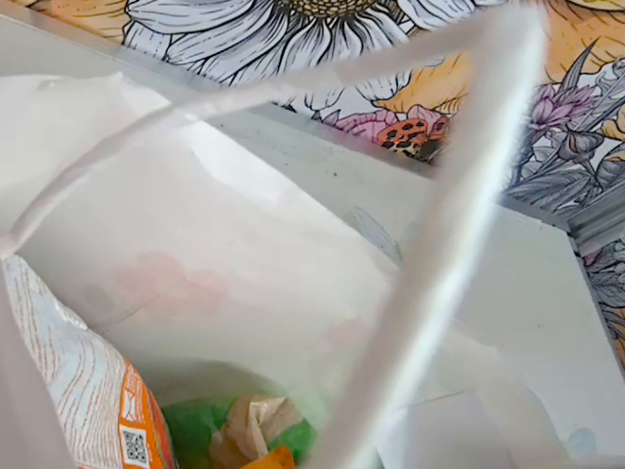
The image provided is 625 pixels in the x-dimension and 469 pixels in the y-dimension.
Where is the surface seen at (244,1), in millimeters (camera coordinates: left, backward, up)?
(67, -586, 196)

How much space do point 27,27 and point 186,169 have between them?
416 millimetres

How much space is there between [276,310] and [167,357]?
4.9 centimetres

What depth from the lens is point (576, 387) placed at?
775 millimetres

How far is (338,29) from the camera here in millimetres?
636

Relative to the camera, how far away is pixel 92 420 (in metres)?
0.173

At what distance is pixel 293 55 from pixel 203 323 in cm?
47.0

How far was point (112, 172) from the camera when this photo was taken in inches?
6.42

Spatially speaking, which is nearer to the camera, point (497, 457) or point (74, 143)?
point (74, 143)

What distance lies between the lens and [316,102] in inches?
28.10

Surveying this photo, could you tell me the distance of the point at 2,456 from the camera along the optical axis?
102mm

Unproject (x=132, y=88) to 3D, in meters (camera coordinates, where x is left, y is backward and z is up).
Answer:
(0.043, -0.147, 0.033)

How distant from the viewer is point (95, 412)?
175mm

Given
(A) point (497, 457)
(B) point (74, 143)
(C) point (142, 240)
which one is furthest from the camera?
(A) point (497, 457)

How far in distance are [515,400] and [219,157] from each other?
0.124 meters

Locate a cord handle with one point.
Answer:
(403,334)

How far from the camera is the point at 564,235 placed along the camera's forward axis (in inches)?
36.81
